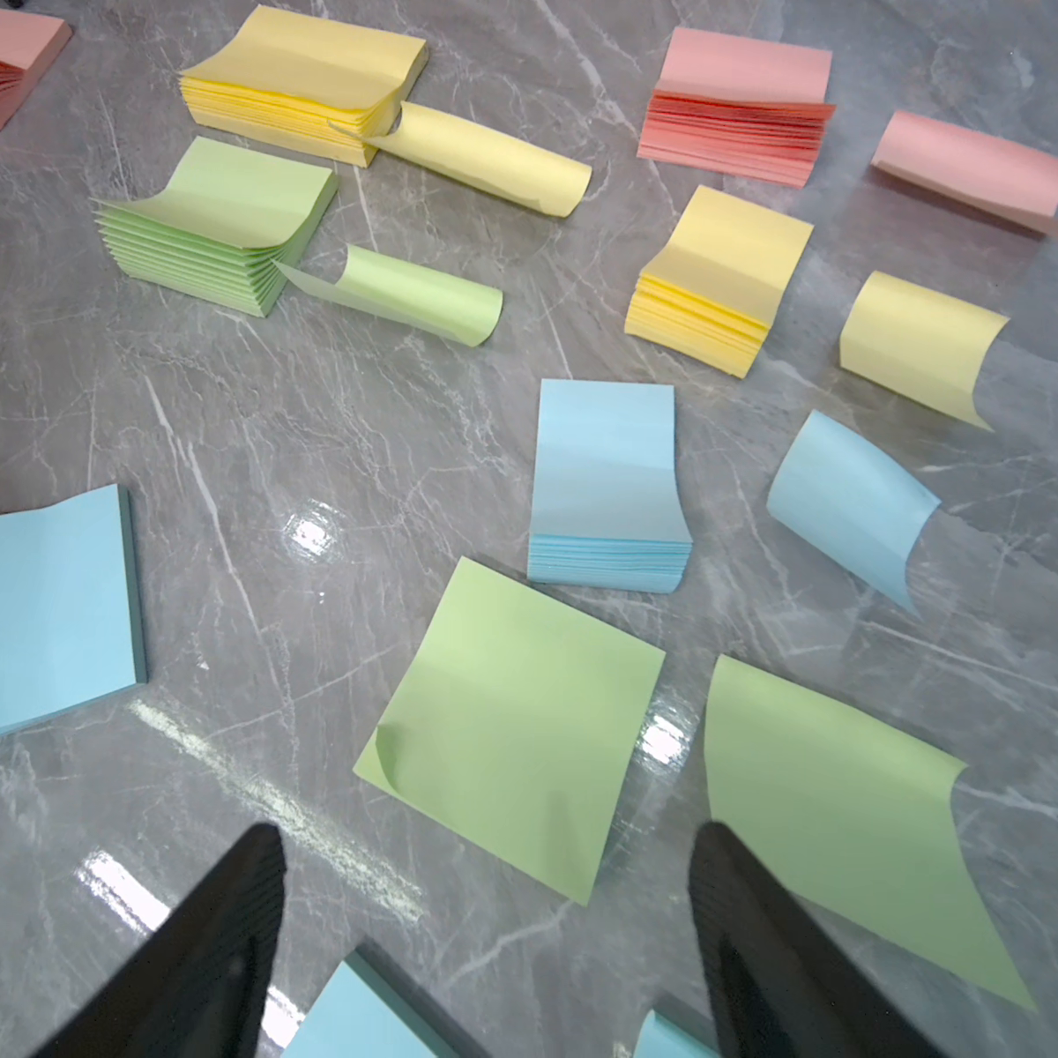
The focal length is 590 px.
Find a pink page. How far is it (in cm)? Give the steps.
Position in the image: (973, 167)
Edges: (974, 206), (1000, 137)
Size in pixels = √((1000 - 974)² + (206 - 137)²) = 74 px
Real size ≈ 3.2 cm
Distance = focal length · real size / size in pixels = 590 · 3.2 / 74 = 25.5 cm
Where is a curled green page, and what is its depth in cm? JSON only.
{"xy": [391, 288], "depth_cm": 25.0}
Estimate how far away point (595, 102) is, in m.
0.296
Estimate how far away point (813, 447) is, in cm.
22.3
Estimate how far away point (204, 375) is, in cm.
26.0
